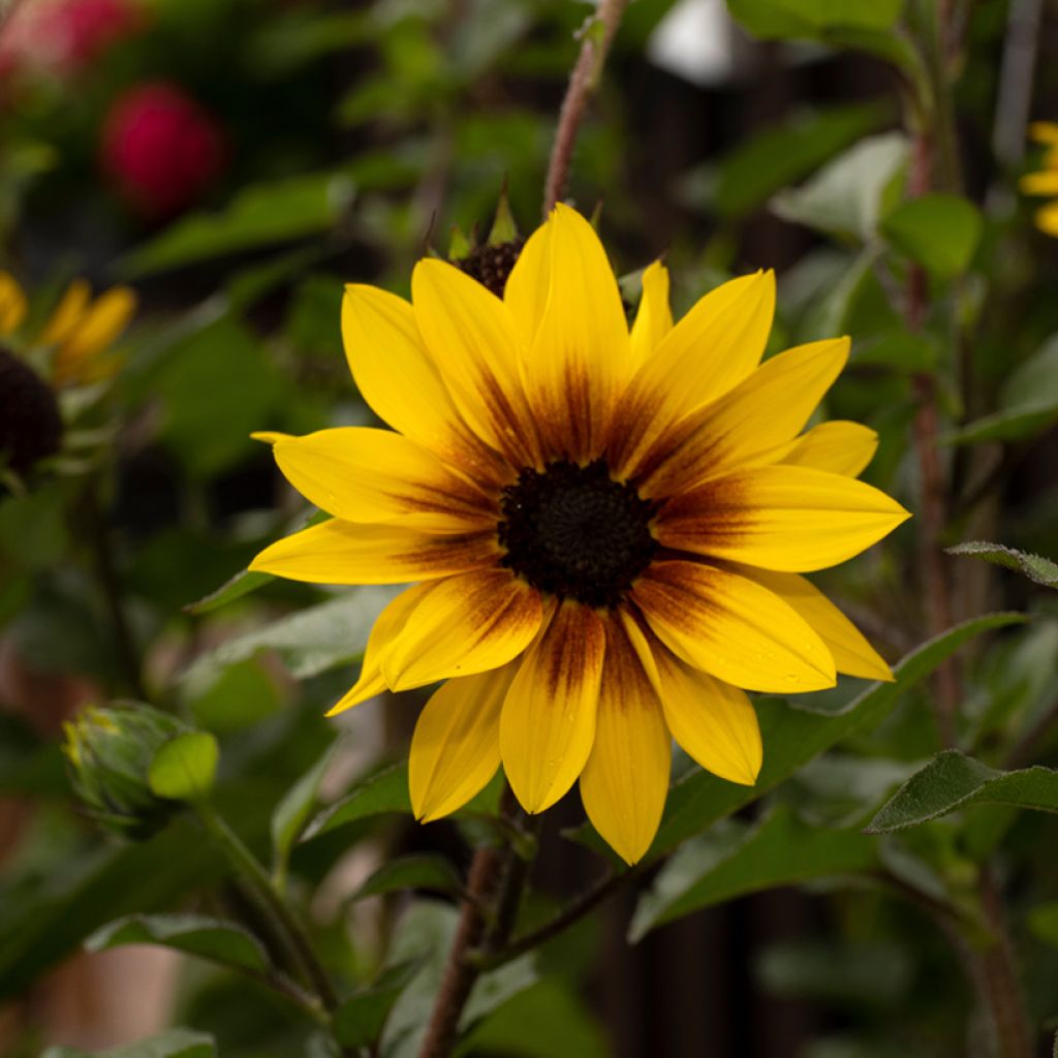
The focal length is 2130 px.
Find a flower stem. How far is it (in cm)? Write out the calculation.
Location: (271, 905)
Opposite edges: (204, 801), (335, 1008)
Apparent span = sqrt((335 - 204)^2 + (1008 - 801)^2) = 245 px
True span: about 4.6 cm
Distance from the camera = focal length * true span / apparent span = 2130 * 4.6 / 245 = 40.0 cm
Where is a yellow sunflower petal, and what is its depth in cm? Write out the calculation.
Location: (779, 519)
Opposite edges: (658, 521), (910, 517)
Apparent span = sqrt((910 - 658)^2 + (521 - 517)^2) = 252 px
True span: about 4.0 cm
Distance from the camera = focal length * true span / apparent span = 2130 * 4.0 / 252 = 33.8 cm
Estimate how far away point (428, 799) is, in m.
0.337
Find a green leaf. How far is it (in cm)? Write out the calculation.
Location: (807, 738)
Opposite edges: (652, 848), (1020, 614)
Apparent span = sqrt((1020 - 652)^2 + (848 - 614)^2) = 436 px
True span: about 7.7 cm
Distance from the camera = focal length * true span / apparent span = 2130 * 7.7 / 436 = 37.6 cm
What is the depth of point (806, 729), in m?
0.376
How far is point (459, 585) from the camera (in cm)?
34.3
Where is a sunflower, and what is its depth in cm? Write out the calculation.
Location: (584, 528)
Opposite edges: (414, 269), (758, 766)
Apparent span = sqrt((758 - 414)^2 + (766 - 269)^2) = 604 px
True span: about 9.7 cm
Distance from the camera = focal length * true span / apparent span = 2130 * 9.7 / 604 = 34.2 cm
